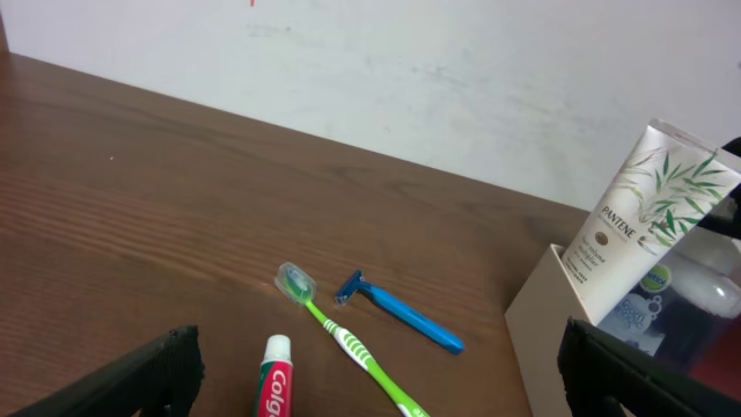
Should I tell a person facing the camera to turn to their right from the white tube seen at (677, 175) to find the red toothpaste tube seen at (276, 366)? Yes.
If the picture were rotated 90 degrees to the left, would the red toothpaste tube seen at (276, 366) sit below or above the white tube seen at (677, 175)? Below.
